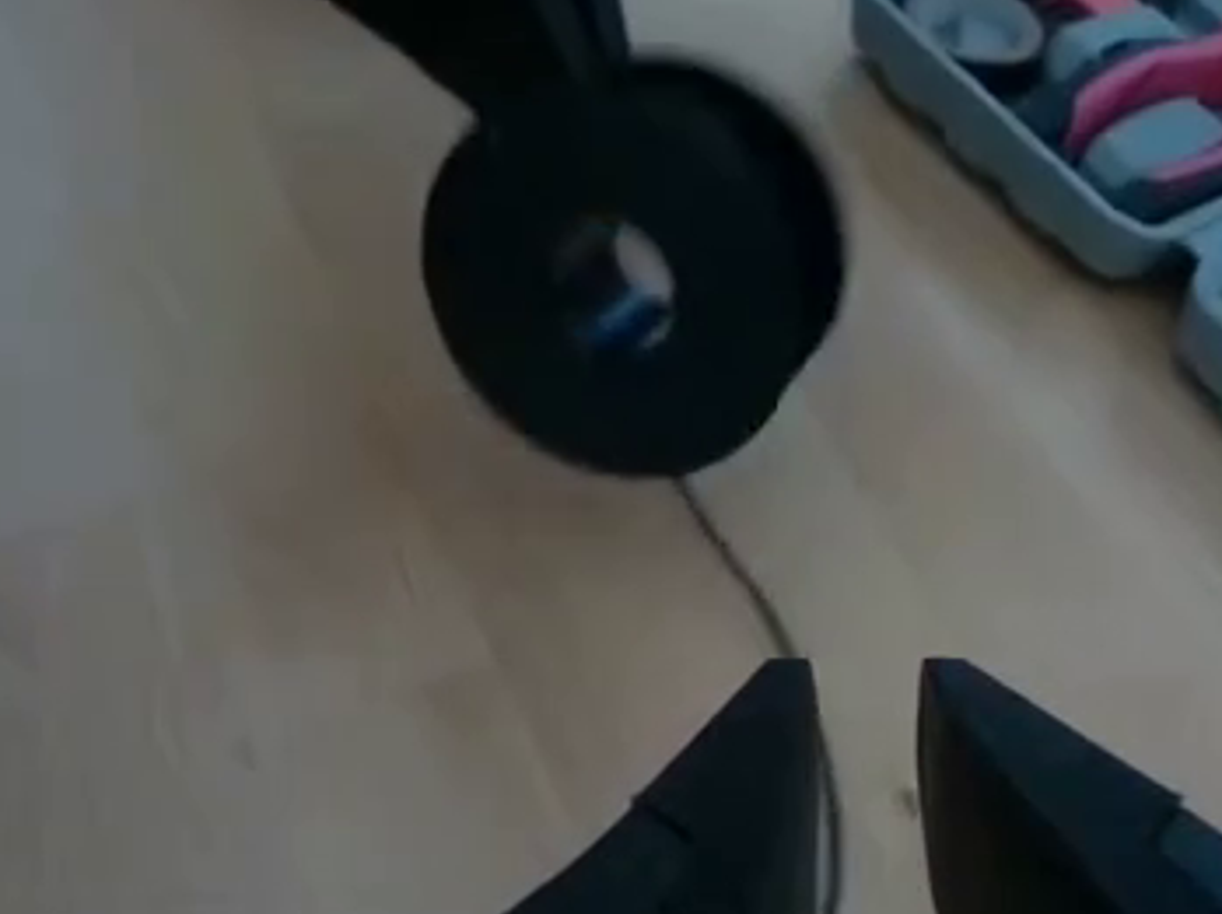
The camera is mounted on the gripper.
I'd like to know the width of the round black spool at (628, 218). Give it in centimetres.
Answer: The true width of the round black spool at (628, 218) is 7.2 centimeters.
